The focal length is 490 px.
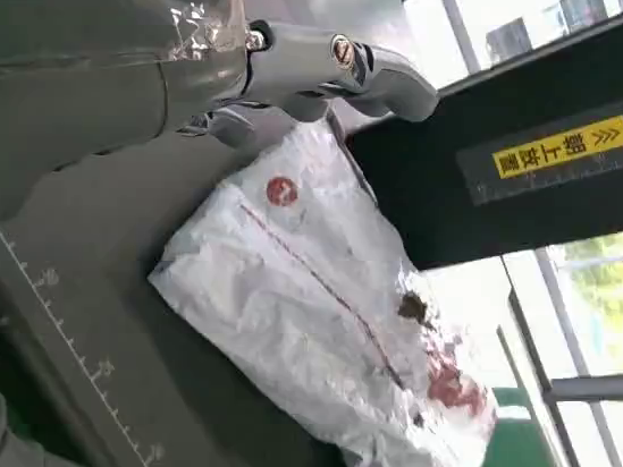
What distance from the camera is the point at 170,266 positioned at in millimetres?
208

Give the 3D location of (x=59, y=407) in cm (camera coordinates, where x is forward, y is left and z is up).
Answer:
(17.2, 8.9, -6.1)

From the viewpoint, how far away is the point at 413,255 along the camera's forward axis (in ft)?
1.23

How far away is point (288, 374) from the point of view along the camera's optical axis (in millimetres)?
228

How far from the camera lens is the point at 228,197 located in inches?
9.10

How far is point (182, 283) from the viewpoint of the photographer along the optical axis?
207 millimetres

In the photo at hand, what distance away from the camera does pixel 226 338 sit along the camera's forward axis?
22.0 cm

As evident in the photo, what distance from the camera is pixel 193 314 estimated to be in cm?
21.3

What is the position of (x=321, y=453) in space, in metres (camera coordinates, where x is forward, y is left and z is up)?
(0.276, -0.006, -0.123)

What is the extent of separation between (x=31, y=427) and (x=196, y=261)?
86 mm

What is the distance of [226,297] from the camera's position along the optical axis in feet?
0.71

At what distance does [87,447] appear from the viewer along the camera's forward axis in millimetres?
176

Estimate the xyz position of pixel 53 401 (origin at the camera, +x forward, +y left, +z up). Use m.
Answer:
(0.172, 0.090, -0.059)
